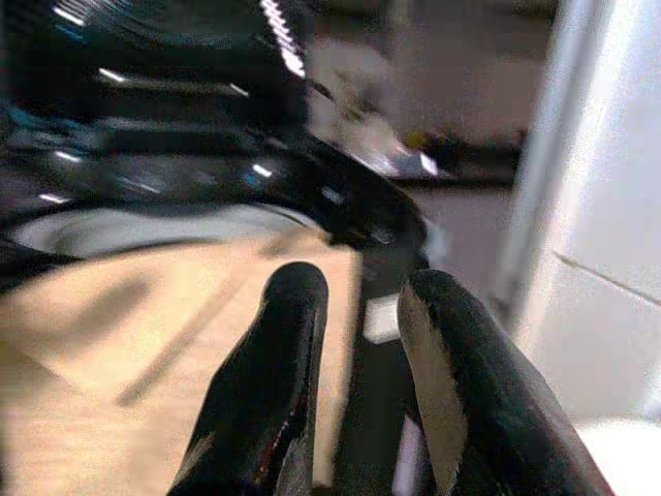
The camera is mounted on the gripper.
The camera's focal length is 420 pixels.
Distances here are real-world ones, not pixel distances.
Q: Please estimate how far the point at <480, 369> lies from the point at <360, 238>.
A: About 34.7 cm apart.
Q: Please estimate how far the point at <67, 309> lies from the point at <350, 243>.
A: About 24.2 cm apart.
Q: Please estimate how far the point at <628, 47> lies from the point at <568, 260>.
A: About 17.9 cm apart.
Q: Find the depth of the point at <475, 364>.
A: It's about 6.5 cm away.
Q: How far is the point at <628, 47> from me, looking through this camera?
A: About 32.1 cm.
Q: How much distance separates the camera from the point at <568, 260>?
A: The camera is 38.3 cm from the point at <568, 260>.
